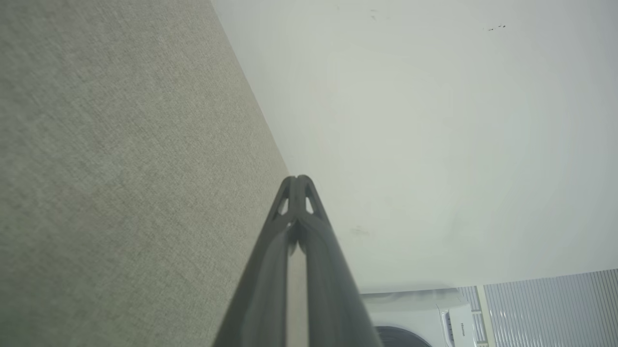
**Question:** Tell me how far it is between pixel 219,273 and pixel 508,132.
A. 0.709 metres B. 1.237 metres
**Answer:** A

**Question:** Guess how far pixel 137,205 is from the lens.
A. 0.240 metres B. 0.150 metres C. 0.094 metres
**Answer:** B

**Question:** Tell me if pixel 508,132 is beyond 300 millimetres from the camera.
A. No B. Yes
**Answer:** B

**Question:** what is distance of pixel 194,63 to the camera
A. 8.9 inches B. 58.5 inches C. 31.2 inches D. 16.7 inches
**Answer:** A

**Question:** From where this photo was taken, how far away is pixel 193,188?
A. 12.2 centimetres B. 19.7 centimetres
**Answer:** B

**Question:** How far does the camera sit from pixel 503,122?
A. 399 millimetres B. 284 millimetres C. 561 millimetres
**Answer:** C

